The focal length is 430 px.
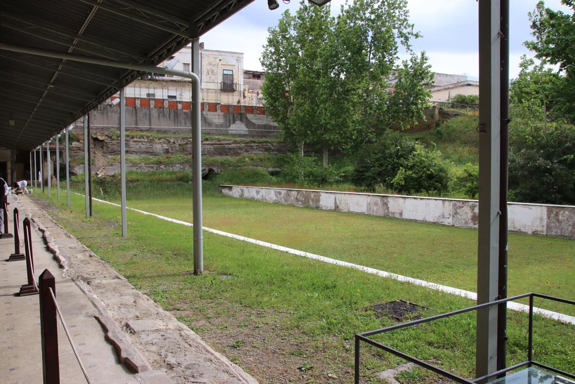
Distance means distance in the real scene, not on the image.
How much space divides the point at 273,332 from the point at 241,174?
102 feet

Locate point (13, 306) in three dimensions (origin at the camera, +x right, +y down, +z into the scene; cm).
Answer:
(-362, 151, 563)

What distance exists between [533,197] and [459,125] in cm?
1909

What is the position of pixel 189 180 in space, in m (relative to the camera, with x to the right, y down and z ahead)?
(-7.91, -0.91, 34.50)

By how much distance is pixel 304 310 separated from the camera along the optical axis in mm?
5430

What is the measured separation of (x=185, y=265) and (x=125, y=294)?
79.3 inches

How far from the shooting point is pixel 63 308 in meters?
5.51

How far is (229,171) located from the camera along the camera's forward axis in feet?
117

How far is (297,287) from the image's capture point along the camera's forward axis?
652cm

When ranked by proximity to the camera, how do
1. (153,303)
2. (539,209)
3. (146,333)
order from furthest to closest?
(539,209), (153,303), (146,333)

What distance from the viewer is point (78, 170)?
35.6m

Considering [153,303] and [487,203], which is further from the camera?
[153,303]

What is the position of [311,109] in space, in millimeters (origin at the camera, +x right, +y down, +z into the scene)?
(1760, -5948, 30797)

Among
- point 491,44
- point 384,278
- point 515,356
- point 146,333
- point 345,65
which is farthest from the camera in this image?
point 345,65

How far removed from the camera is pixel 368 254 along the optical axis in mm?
9234

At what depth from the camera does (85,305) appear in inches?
224

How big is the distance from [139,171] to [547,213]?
30.0 m

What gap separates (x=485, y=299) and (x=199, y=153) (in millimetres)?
5932

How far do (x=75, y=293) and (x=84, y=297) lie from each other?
0.29 meters

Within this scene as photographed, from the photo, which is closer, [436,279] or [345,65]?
[436,279]

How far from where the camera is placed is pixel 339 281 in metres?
6.70

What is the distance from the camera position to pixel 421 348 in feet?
13.9

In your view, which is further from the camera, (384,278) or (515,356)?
(384,278)
